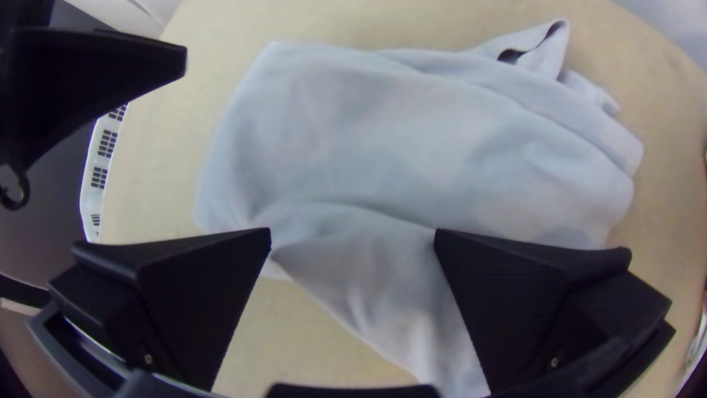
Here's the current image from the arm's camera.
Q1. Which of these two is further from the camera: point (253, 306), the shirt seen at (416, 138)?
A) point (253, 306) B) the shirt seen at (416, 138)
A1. A) point (253, 306)

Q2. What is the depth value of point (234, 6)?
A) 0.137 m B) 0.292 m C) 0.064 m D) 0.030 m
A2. B) 0.292 m

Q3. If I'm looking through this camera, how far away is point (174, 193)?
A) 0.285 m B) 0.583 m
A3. A) 0.285 m

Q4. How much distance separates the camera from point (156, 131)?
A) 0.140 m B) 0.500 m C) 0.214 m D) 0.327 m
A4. D) 0.327 m

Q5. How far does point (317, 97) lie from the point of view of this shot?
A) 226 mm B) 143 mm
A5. B) 143 mm

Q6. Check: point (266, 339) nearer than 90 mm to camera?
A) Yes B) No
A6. B) No

